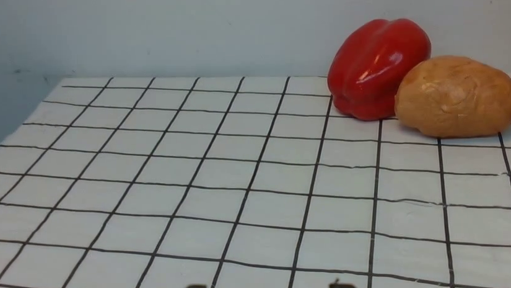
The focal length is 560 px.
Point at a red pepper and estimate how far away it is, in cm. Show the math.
Location: (388, 46)
Opposite edges: (346, 114), (405, 19)
Size in pixels = sqrt((405 - 346)^2 + (114 - 19)^2) = 112 px
Actual size: about 9.3 cm
Distance from the camera = focal length * actual size / size in pixels = 560 * 9.3 / 112 = 46.5 cm
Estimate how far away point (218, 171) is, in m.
0.438
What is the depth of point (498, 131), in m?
0.459
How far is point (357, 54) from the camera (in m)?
0.478
